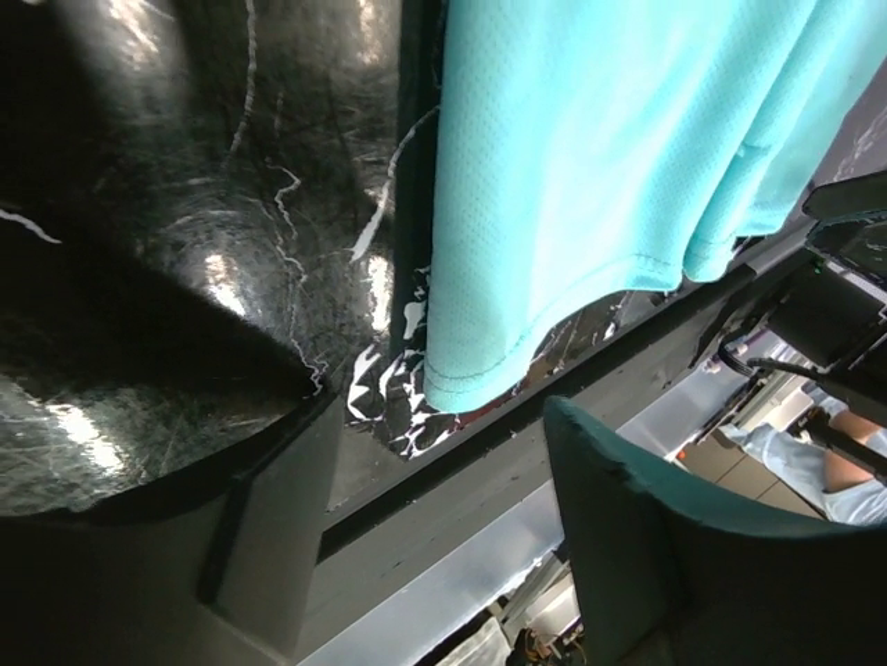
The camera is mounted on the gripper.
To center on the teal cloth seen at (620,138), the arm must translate right.
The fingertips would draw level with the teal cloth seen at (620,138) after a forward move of 4.9 centimetres.
